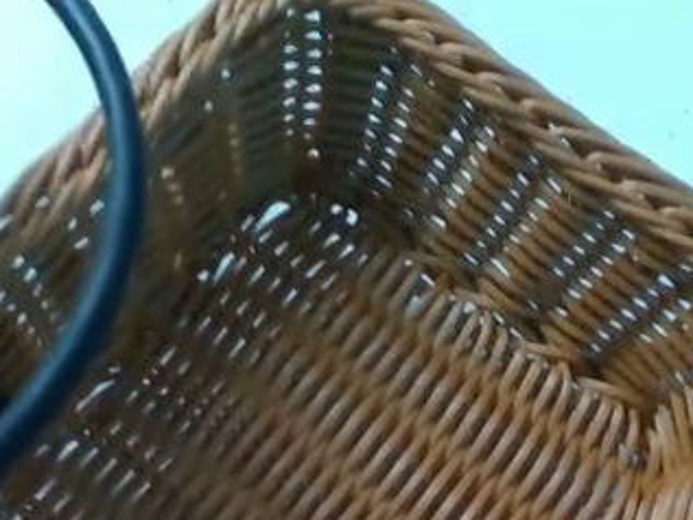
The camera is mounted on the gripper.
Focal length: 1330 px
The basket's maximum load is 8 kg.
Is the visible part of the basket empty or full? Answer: The visible part of the basket is empty.
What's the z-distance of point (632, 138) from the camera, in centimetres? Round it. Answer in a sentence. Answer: It's roughly 44 cm from the lens.
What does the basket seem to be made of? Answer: It seems to be made of woven wicker or a wicker-like material.
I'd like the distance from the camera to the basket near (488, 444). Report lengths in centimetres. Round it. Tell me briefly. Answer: 39 cm, roughly.
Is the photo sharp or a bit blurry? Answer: The photo is a bit blurry.
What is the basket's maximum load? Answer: The basket's maximum load is 8 kg.
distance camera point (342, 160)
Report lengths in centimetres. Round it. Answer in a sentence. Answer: It's 39 cm away.
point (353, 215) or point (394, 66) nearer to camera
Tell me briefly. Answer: point (394, 66)
